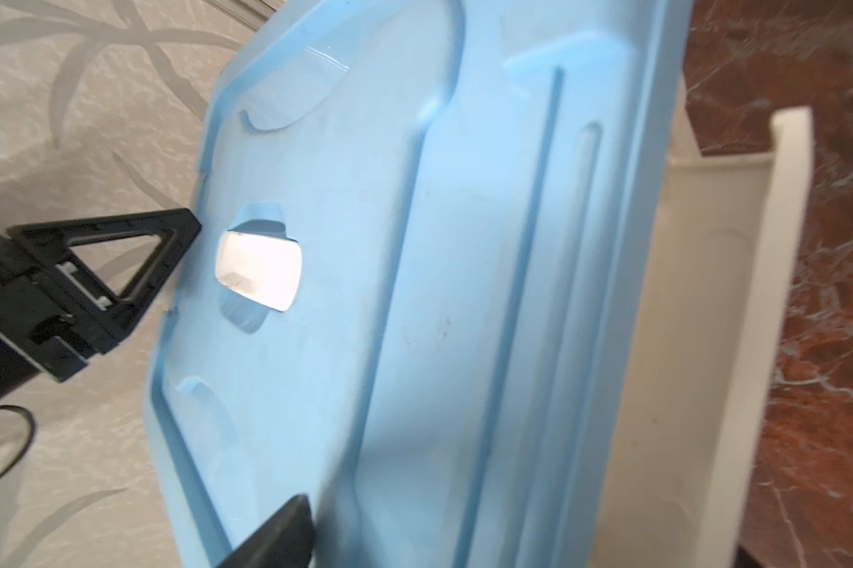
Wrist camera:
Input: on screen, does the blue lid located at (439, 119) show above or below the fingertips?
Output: Above
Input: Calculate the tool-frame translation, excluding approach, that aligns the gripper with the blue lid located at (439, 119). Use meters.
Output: Left by 0.009 meters, up by 0.081 meters
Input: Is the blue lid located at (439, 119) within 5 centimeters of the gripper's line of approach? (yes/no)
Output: No
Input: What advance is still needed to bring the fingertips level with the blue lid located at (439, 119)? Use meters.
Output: 0.037 meters
